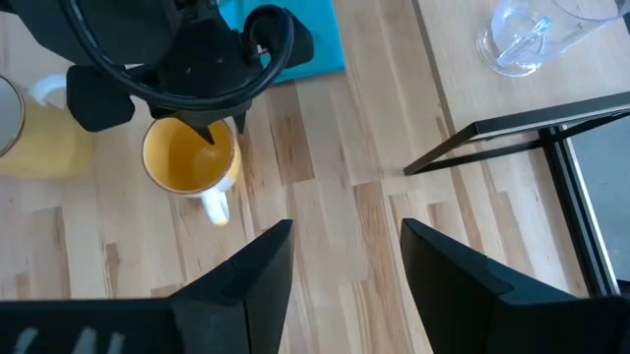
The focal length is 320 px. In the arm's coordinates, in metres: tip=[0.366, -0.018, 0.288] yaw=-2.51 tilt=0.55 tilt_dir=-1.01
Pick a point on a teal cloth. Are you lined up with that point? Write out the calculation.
Teal cloth: at (327, 42)
Spot straight below the gripper: (319, 236)
Gap right in the image ≈ 0.008 m
Gap up in the image ≈ 0.253 m
Image right, in the arm's axes = (cos(yaw), sin(yaw)) = (cos(-2.51), sin(-2.51)) = (-0.807, -0.590)
Image up, in the arm's axes = (-sin(yaw), cos(yaw)) = (0.590, -0.807)
Move = gap right × image right + gap up × image up = 0.008 × (-0.807, -0.590) + 0.253 × (0.590, -0.807) = (0.143, -0.209) m
New position = tip + move = (0.366, -0.018) + (0.143, -0.209) = (0.509, -0.227) m
Distance to move = √(0.143² + (-0.209)²) = 0.253 m
Lined up (within 0.02 m)? 0.253 ≥ 0.02, so no
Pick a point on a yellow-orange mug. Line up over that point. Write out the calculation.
Yellow-orange mug: at (191, 166)
Spot straight below the gripper: (319, 236)
Gap right in the image ≈ -0.155 m
Gap up in the image ≈ 0.081 m
Image right, in the arm's axes = (cos(yaw), sin(yaw)) = (cos(-2.51), sin(-2.51)) = (-0.807, -0.590)
Image up, in the arm's axes = (-sin(yaw), cos(yaw)) = (0.590, -0.807)
Move = gap right × image right + gap up × image up = -0.155 × (-0.807, -0.590) + 0.081 × (0.590, -0.807) = (0.173, 0.026) m
New position = tip + move = (0.366, -0.018) + (0.173, 0.026) = (0.539, 0.008) m
Distance to move = √(0.173² + 0.026²) = 0.175 m
Already lined up (within 0.02 m)? 0.175 ≥ 0.02, so no
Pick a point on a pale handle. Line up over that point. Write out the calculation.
Pale handle: at (53, 83)
Spot straight below the gripper: (319, 236)
Gap right in the image ≈ -0.264 m
Gap up in the image ≈ 0.145 m
Image right, in the arm's axes = (cos(yaw), sin(yaw)) = (cos(-2.51), sin(-2.51)) = (-0.807, -0.590)
Image up, in the arm's axes = (-sin(yaw), cos(yaw)) = (0.590, -0.807)
Move = gap right × image right + gap up × image up = -0.264 × (-0.807, -0.590) + 0.145 × (0.590, -0.807) = (0.299, 0.039) m
New position = tip + move = (0.366, -0.018) + (0.299, 0.039) = (0.665, 0.021) m
Distance to move = √(0.299² + 0.039²) = 0.302 m
Already lined up (within 0.02 m)? 0.302 ≥ 0.02, so no
